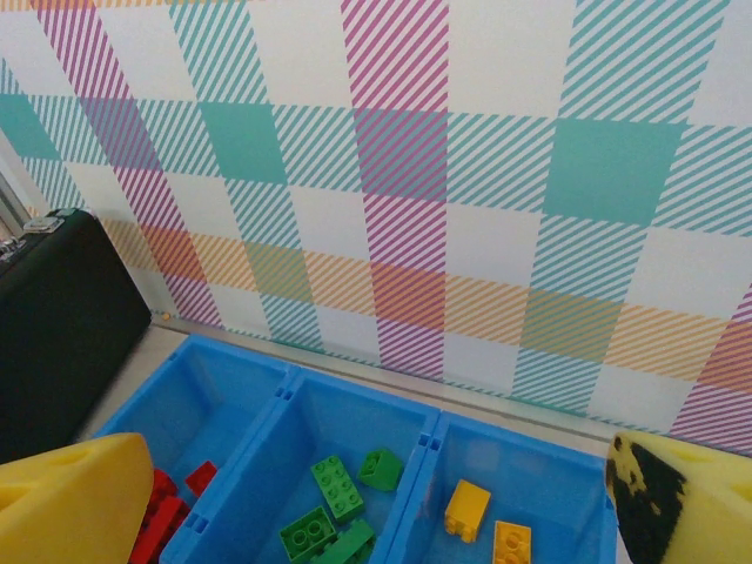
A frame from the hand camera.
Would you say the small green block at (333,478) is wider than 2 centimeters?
yep
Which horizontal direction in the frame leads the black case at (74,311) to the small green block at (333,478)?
right
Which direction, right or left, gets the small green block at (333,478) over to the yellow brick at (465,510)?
right
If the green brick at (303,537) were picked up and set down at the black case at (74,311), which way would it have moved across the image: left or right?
left
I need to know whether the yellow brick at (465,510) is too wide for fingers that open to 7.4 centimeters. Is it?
nope
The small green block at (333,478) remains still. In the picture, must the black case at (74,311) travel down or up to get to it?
down
